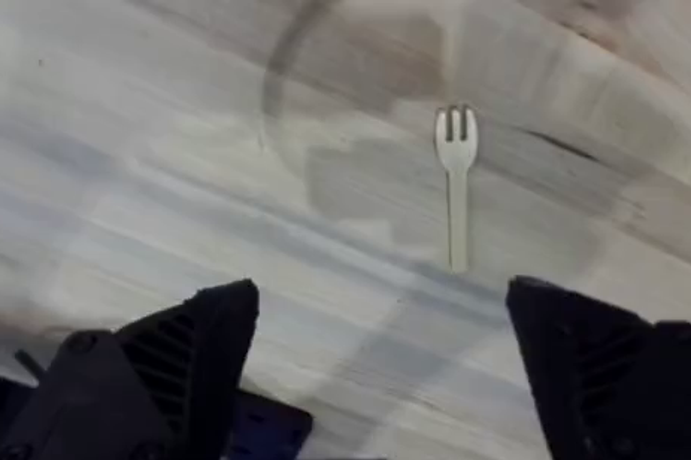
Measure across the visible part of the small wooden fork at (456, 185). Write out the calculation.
Real size ≈ 11.4 cm
Edges: (456, 105), (456, 272)
Size in the image = 272 - 105 = 167 px
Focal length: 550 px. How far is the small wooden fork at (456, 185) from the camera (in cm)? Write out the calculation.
Distance = focal length · real size / size in the image = 550 · 11.4 / 167 = 37.5 cm
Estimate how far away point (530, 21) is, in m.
0.310
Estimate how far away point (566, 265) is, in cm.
38.4
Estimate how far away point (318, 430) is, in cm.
46.1
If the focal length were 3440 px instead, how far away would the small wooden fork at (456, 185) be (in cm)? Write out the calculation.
Distance = focal length · real size / size in the image = 3440 · 11.4 / 167 = 234.8 cm
